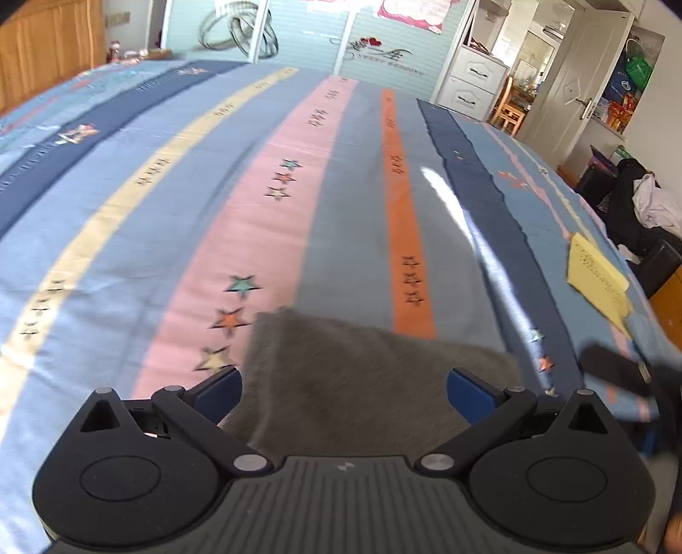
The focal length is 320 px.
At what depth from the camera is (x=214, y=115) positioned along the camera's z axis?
0.606 meters

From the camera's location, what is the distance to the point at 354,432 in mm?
206

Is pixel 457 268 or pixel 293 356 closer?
pixel 293 356

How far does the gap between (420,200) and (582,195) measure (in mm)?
1495

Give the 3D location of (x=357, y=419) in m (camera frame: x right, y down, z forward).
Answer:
(0.008, 0.088, 0.213)

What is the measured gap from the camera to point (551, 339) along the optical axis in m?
0.404

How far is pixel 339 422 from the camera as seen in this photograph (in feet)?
0.673

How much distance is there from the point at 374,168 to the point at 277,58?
1865 mm

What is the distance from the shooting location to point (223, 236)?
368mm

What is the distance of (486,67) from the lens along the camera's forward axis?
1662 mm

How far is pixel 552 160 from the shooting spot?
2.097 meters

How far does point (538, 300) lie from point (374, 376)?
36.8 cm

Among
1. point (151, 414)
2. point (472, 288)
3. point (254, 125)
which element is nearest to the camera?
point (151, 414)

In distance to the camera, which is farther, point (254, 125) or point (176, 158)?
point (254, 125)

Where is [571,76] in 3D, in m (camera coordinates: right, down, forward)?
(2.008, -1.936, 1.760)

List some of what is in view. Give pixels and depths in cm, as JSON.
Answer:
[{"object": "garment", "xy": [362, 384], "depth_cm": 23.1}, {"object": "bed", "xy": [128, 239], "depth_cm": 32.6}]

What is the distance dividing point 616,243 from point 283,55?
234.2cm

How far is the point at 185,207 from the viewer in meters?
0.386
